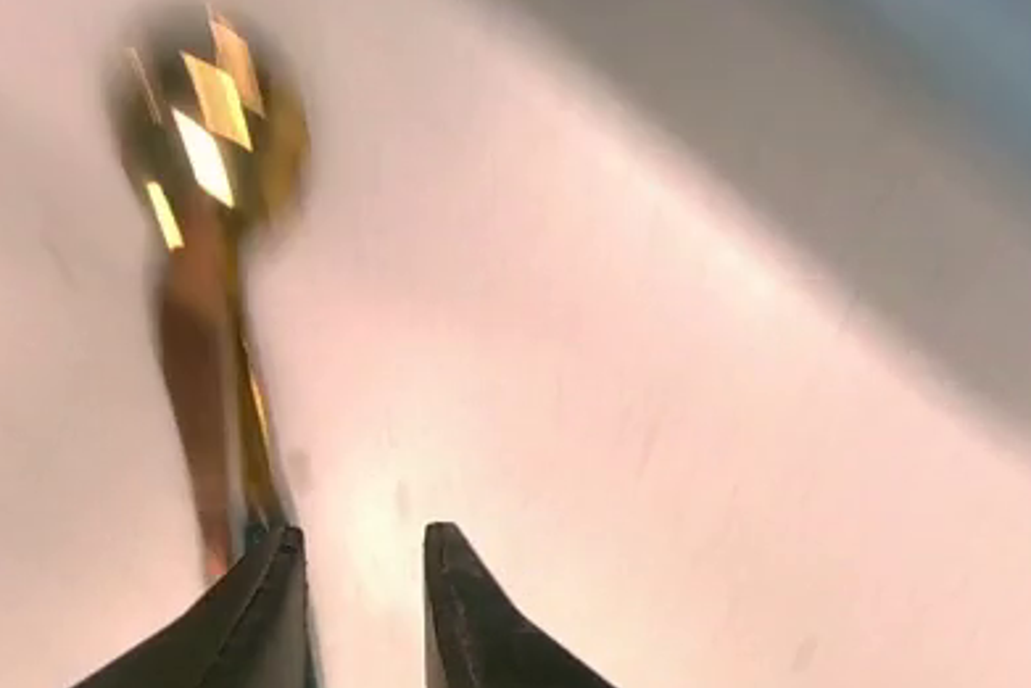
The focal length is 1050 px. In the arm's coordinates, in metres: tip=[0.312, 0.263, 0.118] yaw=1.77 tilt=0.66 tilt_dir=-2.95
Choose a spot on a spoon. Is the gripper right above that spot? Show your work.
Spoon: pixel (212, 122)
Going straight down, the gripper lands at: (375, 415)
Error right in the image ~ -0.033 m
Error up in the image ~ 0.065 m
Image right, in the arm's axes = (cos(yaw), sin(yaw)) = (cos(1.77), sin(1.77)) = (-0.198, 0.980)
Image up, in the arm's axes = (-sin(yaw), cos(yaw)) = (-0.980, -0.198)
Move = error right * image right + error up * image up = -0.033 * (-0.198, 0.980) + 0.065 * (-0.980, -0.198) = (-0.057, -0.045) m
New position = tip + move = (0.312, 0.263) + (-0.057, -0.045) = (0.255, 0.218) m
Length of the move = sqrt((-0.057)**2 + (-0.045)**2) = 0.073 m
Lined up (within 0.02 m)? 0.073 >= 0.02, so no
